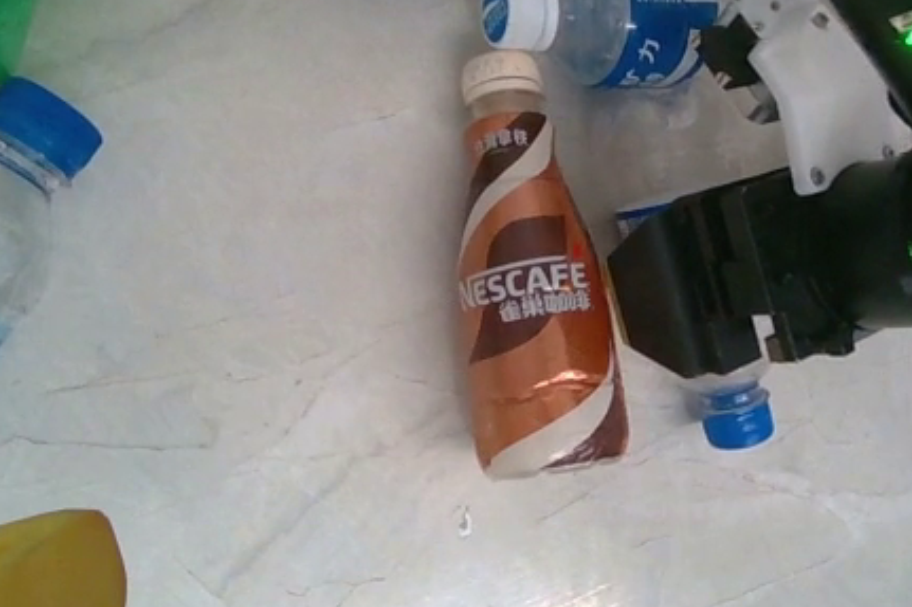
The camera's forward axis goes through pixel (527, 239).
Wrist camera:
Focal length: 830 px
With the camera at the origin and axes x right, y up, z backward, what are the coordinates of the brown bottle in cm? 0.7, -5.3, -28.7
